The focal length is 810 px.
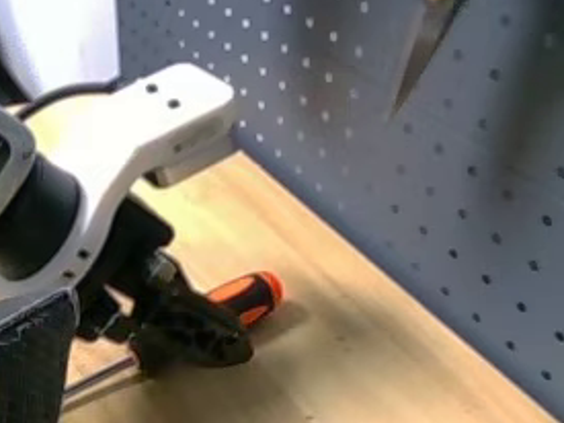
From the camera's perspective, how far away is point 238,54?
0.58m

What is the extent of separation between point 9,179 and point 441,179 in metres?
0.23

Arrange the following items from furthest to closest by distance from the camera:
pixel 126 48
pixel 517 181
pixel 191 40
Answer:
pixel 126 48 > pixel 191 40 > pixel 517 181

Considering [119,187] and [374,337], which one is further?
[374,337]

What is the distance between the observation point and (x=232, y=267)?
0.47m

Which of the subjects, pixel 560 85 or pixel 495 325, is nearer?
pixel 560 85

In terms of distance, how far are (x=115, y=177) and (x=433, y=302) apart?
0.21 m

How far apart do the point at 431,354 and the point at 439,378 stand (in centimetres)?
1.7

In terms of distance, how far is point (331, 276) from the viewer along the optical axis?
1.514 feet

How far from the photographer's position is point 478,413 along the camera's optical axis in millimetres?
378

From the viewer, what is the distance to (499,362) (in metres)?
0.42

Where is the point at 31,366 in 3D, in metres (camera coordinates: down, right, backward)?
(0.016, -0.026, -0.083)

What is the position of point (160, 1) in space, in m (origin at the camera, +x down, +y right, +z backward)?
(-0.171, -0.099, -0.675)

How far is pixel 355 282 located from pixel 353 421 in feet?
0.34

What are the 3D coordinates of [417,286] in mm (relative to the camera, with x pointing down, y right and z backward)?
(44, 79, -472)

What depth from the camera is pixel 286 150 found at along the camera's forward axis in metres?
0.57

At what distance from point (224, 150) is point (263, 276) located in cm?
8.4

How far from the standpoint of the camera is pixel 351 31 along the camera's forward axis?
1.537ft

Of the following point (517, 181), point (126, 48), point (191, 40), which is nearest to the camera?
point (517, 181)

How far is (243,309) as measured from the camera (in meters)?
0.42

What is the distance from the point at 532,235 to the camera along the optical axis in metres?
0.39

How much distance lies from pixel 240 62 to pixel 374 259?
180 millimetres

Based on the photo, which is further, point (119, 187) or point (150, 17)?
point (150, 17)
